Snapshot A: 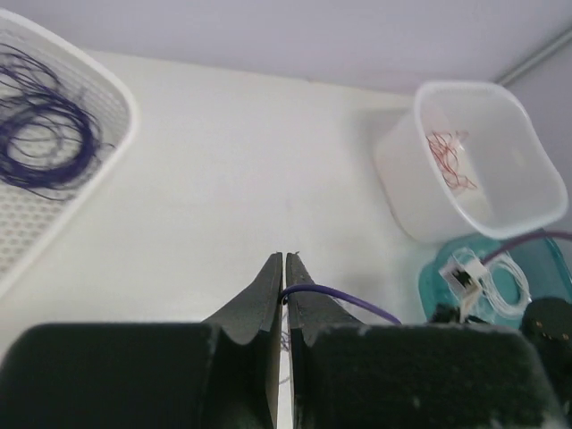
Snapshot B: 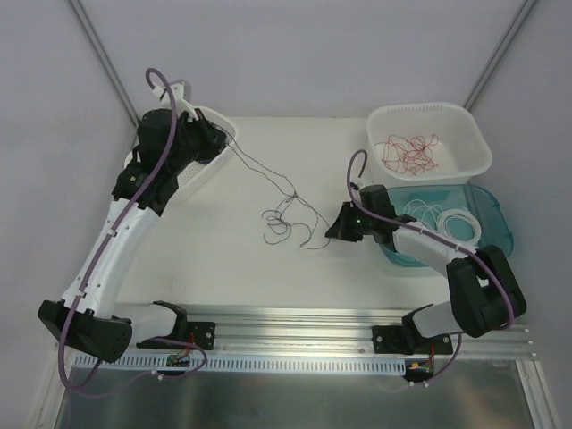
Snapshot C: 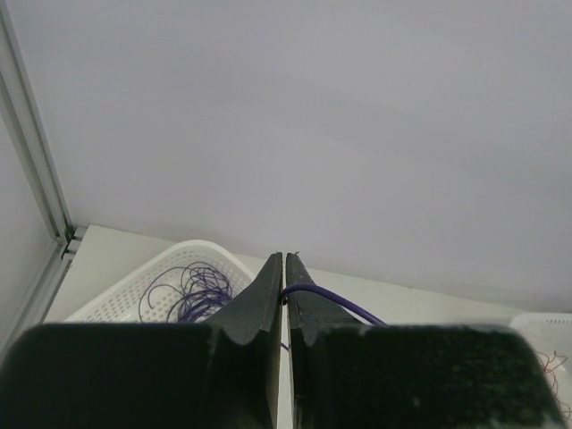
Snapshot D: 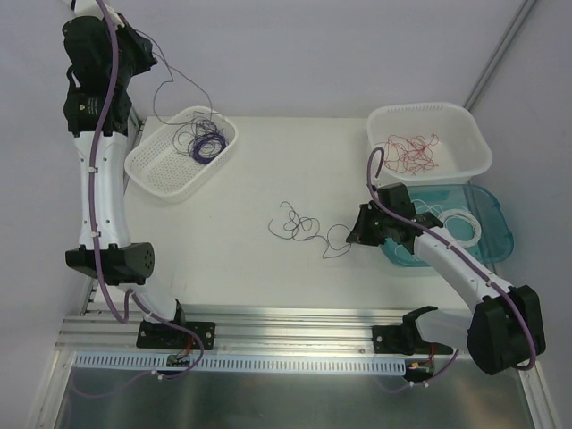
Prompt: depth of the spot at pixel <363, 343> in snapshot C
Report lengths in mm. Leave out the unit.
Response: 33

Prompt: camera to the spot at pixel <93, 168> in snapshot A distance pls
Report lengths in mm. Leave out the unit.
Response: 457

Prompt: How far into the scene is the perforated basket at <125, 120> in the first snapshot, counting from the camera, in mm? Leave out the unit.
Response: 436

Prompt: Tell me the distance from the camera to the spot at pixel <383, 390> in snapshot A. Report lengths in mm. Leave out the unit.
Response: 30

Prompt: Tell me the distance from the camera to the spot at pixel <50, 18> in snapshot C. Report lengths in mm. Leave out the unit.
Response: 374

